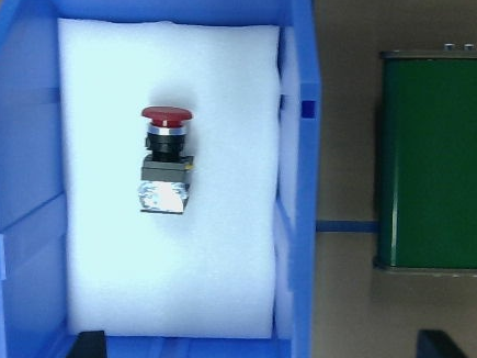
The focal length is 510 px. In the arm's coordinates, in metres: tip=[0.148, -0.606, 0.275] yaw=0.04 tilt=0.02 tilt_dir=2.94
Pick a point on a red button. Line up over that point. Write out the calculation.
Red button: pixel (163, 116)
Where the gripper would land: (252, 196)
Gap right in the image ~ -0.063 m
Gap up in the image ~ 0.066 m
Image right, in the arm's axes = (cos(yaw), sin(yaw)) = (cos(0.04), sin(0.04)) = (0.999, 0.040)
Image up, in the arm's axes = (-sin(yaw), cos(yaw)) = (-0.040, 0.999)
Move = gap right * image right + gap up * image up = -0.063 * (0.999, 0.040) + 0.066 * (-0.040, 0.999) = (-0.066, 0.063) m
New position = tip + move = (0.148, -0.606) + (-0.066, 0.063) = (0.082, -0.543) m
Length of the move = sqrt((-0.066)**2 + 0.063**2) = 0.091 m
Lined up before moving (within 0.02 m)? 0.091 >= 0.02, so no
